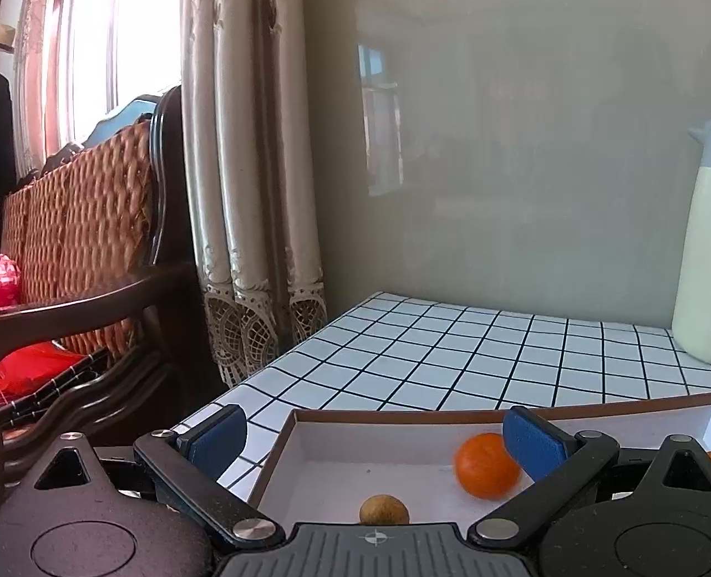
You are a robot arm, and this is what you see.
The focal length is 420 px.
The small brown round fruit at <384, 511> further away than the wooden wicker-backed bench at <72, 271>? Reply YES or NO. NO
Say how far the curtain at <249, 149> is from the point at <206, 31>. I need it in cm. Approx. 21.4 cm
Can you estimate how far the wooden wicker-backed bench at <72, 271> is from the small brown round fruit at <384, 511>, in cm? Approx. 98.3 cm
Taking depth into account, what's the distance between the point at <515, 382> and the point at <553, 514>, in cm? Approx. 33.6 cm
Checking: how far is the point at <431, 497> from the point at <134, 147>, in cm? Approx. 77.7 cm
